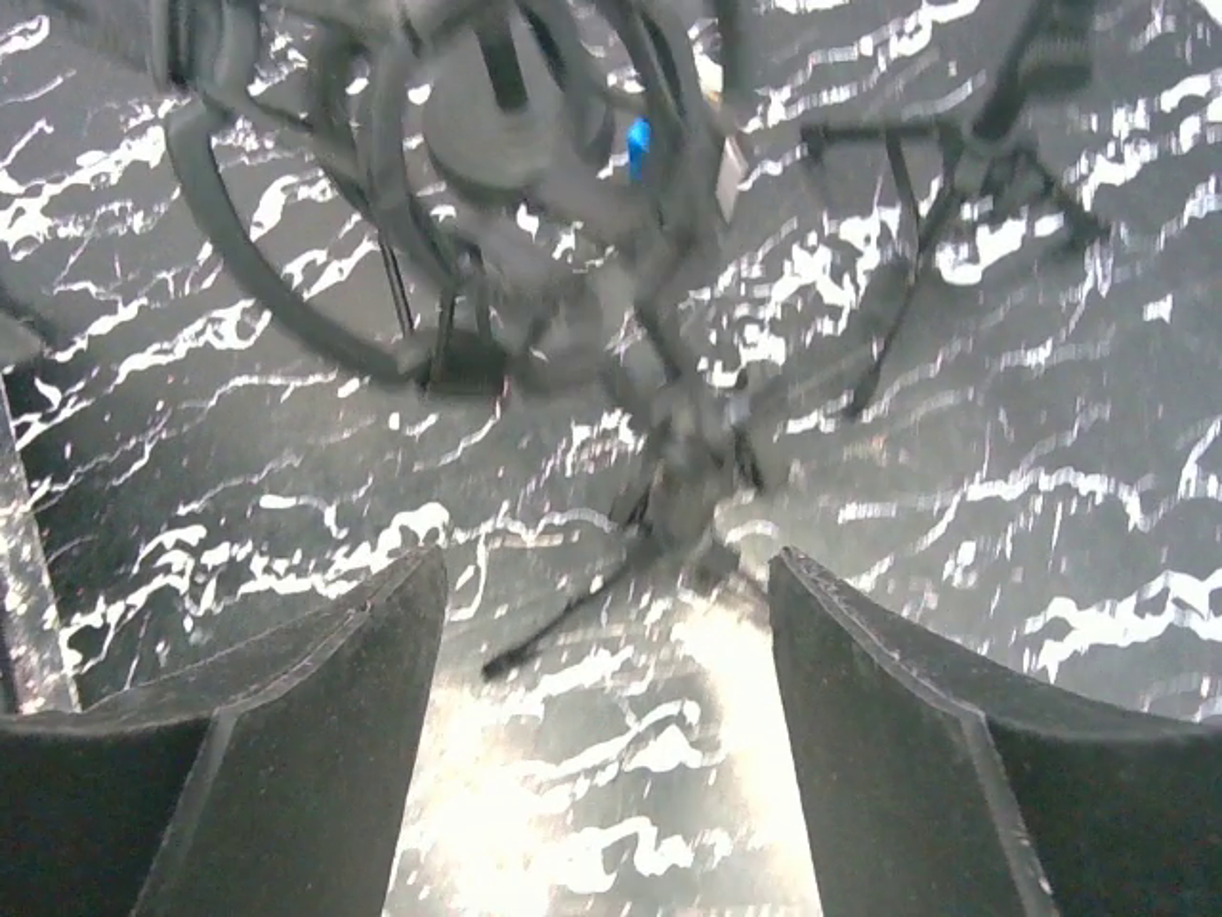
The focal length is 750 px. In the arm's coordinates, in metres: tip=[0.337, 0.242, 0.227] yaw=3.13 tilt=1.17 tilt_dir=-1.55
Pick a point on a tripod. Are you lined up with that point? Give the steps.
Tripod: at (990, 161)
Going straight down, the gripper lands at: (641, 643)
Offset right in the image: about 0.143 m
Offset up in the image: about 0.179 m
Image right, in the arm's axes = (cos(yaw), sin(yaw)) = (cos(3.13), sin(3.13)) = (-1.000, 0.012)
Image up, in the arm's axes = (-sin(yaw), cos(yaw)) = (-0.012, -1.000)
Move = offset right * image right + offset up * image up = 0.143 * (-1.000, 0.012) + 0.179 * (-0.012, -1.000) = (-0.145, -0.177) m
New position = tip + move = (0.337, 0.242) + (-0.145, -0.177) = (0.192, 0.065) m
Distance to move = sqrt((-0.145)^2 + (-0.177)^2) = 0.229 m
Lined up (within 0.02 m)? 0.229 >= 0.02, so no
